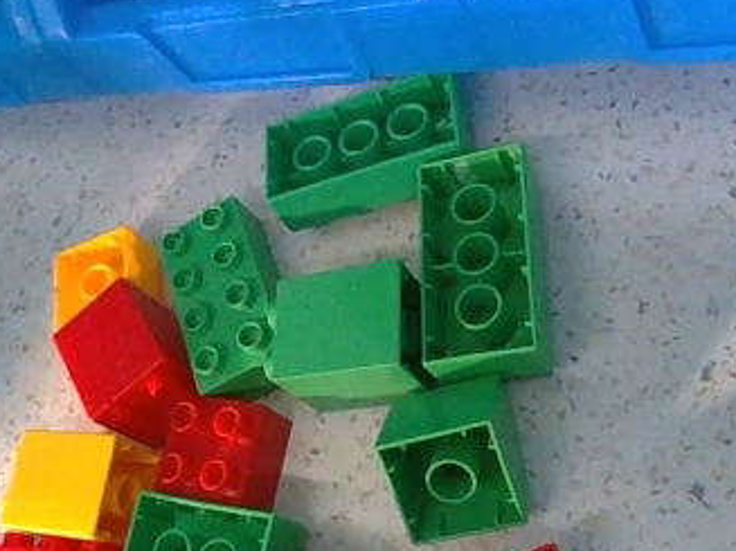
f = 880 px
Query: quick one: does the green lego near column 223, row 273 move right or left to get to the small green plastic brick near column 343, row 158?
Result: right
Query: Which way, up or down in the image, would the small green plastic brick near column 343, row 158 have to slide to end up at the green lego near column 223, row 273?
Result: down
